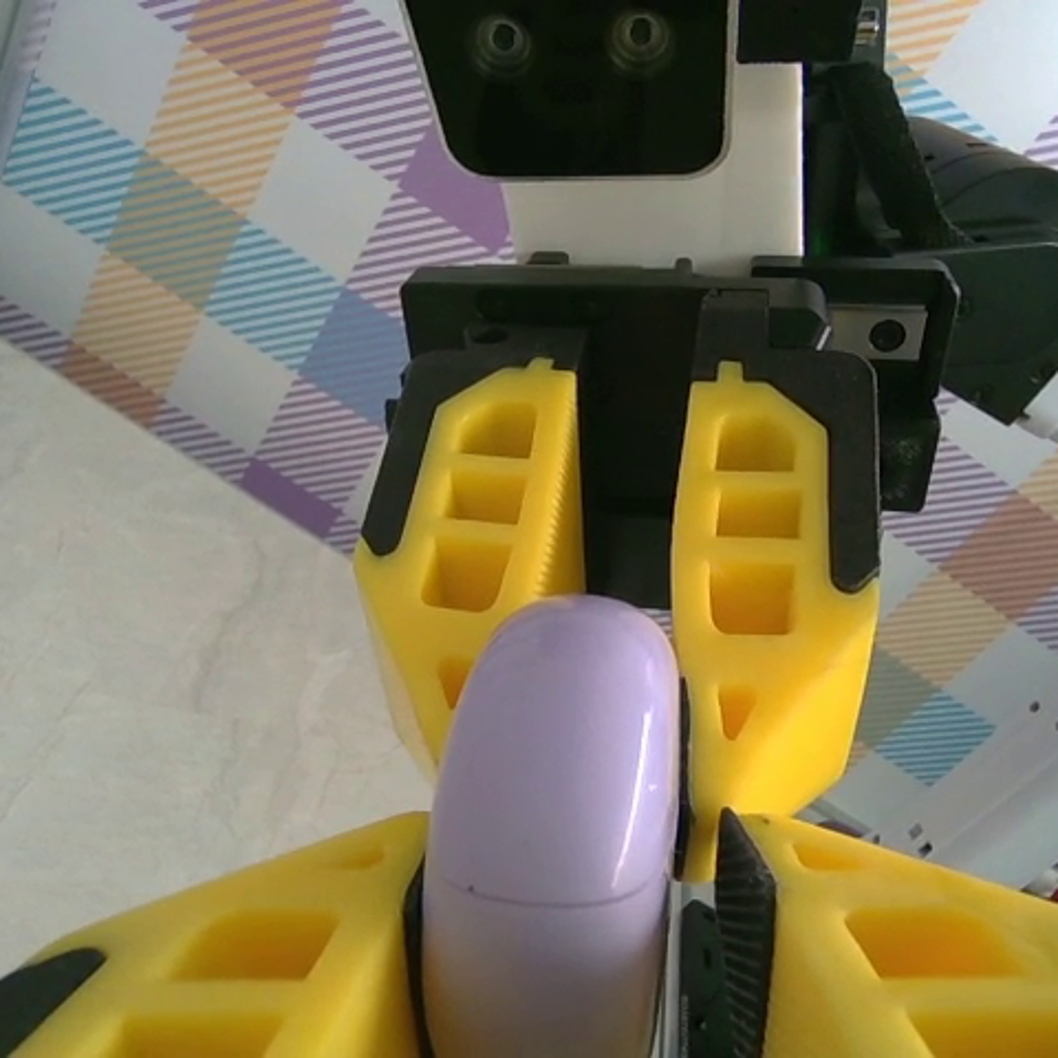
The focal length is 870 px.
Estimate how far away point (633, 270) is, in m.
0.145
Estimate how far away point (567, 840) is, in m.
0.064
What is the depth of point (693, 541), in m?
0.108
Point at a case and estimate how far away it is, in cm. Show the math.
Position in the image: (556, 818)
Opposite edges: (430, 818), (676, 841)
Span in the image = sqrt((676 - 430)**2 + (841 - 818)**2) = 247 px
True span ~ 2.0 cm
Distance = focal length * true span / span in the image = 870 * 2.0 / 247 = 7.0 cm
